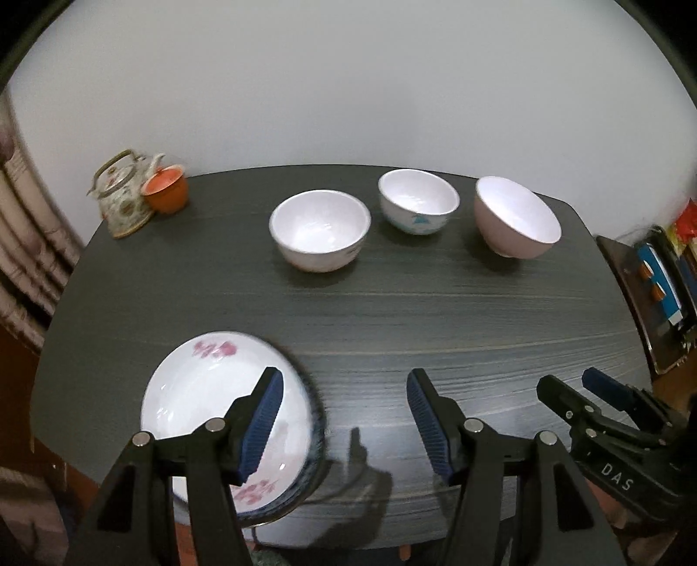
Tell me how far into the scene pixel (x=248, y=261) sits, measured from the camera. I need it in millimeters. 338 millimeters
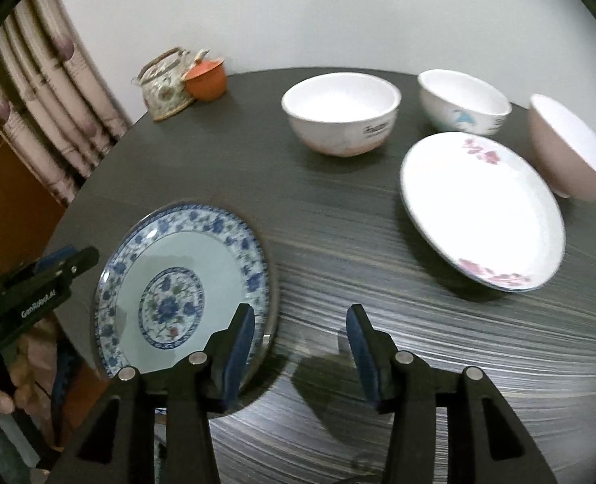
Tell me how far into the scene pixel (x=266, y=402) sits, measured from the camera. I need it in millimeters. 149 millimeters
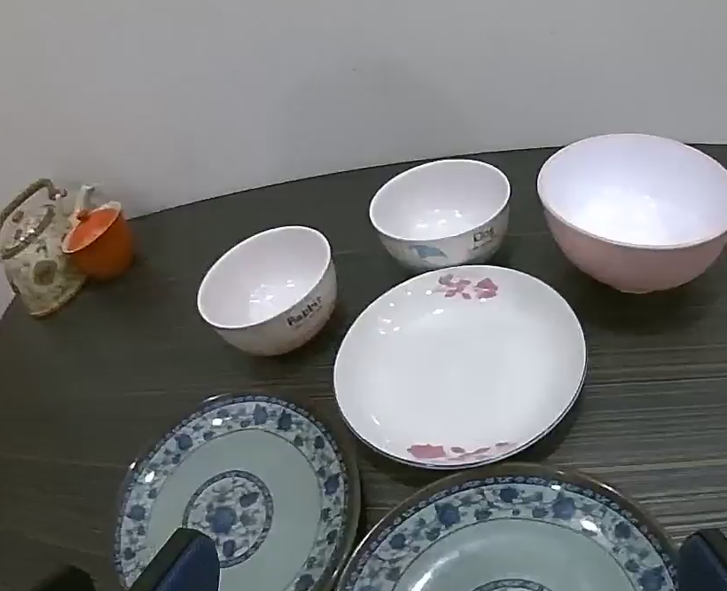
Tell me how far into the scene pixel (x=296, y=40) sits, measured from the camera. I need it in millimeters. 542 millimeters
